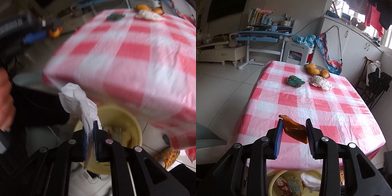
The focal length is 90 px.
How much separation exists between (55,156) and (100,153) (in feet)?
0.12

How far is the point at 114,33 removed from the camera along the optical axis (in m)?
0.18

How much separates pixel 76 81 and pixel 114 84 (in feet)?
0.21

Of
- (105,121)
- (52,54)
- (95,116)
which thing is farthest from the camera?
(52,54)

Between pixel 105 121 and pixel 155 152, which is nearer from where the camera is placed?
pixel 105 121

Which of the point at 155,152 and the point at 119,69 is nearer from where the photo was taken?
the point at 119,69

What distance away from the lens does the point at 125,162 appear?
0.05 meters

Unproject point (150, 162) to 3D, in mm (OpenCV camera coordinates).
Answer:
(41, 48, 49)

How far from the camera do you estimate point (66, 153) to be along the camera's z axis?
0.06 metres

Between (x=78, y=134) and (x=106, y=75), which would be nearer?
(x=78, y=134)

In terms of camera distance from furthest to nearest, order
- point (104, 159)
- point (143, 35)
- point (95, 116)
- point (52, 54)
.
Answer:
point (52, 54), point (143, 35), point (95, 116), point (104, 159)

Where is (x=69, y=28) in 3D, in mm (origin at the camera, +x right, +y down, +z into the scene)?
(-518, -1360, 1358)

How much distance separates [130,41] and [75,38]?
169 millimetres

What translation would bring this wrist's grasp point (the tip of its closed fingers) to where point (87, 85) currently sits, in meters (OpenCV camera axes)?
(-0.005, -0.059, 0.003)

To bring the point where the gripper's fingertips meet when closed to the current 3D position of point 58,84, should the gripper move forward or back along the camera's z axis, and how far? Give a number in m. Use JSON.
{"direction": "forward", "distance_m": 0.029}

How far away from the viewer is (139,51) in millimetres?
132

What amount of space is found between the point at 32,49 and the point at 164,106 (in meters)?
3.54

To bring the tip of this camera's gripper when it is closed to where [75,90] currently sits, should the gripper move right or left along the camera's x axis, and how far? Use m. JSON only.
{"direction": "left", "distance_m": 0.021}

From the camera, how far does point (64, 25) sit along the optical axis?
1.32 m

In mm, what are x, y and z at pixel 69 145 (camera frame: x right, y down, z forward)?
(-24, 40, 69)

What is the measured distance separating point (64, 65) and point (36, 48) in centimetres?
299.9

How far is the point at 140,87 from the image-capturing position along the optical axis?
0.10 meters

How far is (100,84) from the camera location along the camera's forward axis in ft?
0.40

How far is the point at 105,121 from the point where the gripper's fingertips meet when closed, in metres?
0.19

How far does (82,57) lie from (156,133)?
19.32 inches

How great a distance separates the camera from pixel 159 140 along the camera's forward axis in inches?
14.79

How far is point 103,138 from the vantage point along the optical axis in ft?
0.28
